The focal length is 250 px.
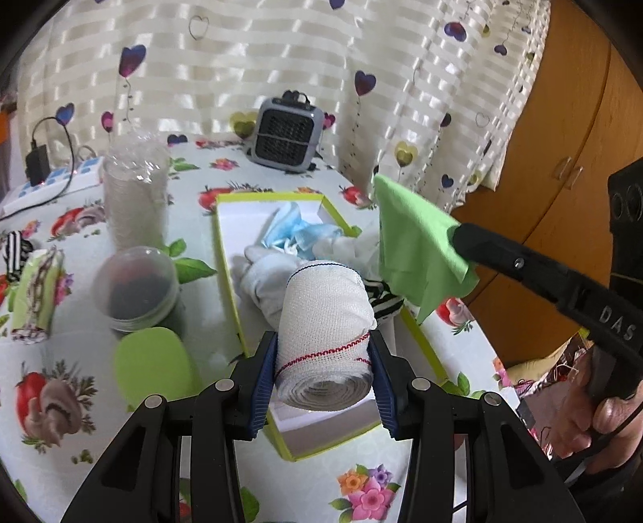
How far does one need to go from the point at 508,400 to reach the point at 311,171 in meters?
0.520

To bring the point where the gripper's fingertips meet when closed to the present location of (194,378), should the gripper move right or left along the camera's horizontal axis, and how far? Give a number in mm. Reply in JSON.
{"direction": "left", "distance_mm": 71}

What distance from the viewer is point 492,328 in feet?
2.710

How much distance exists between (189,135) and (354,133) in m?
0.389

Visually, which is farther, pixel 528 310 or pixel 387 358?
pixel 528 310

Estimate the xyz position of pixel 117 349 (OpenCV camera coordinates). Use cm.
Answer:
(-11.6, 4.4, 10.1)

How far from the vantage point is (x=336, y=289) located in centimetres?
11.9

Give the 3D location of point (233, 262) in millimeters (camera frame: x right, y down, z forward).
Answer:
(-91, -11, 247)

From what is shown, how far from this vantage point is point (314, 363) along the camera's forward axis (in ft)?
0.305

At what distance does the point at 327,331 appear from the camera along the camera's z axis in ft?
0.335

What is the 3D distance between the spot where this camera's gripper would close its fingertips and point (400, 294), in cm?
7.9

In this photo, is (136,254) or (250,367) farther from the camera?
(136,254)

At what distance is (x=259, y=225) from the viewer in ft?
0.981

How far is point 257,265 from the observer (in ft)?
0.631

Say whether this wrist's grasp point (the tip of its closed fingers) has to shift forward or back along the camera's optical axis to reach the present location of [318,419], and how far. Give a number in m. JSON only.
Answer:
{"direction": "forward", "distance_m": 0.035}

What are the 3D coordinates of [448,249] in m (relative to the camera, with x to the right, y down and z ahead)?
(0.068, -0.012, 0.119)

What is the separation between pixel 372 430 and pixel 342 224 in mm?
236

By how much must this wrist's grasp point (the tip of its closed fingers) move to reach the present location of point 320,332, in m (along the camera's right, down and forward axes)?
(0.000, -0.010, -0.029)

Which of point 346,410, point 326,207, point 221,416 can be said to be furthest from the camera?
point 326,207

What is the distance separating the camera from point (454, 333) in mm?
275

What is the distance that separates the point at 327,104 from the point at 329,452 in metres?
0.647

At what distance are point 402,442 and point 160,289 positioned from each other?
0.739 ft

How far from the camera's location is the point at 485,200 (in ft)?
2.519

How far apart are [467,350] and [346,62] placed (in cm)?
62.8

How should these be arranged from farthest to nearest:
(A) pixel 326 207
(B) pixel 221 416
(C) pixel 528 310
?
(C) pixel 528 310
(A) pixel 326 207
(B) pixel 221 416

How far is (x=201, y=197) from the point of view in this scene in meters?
0.315

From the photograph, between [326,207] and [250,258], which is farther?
[326,207]
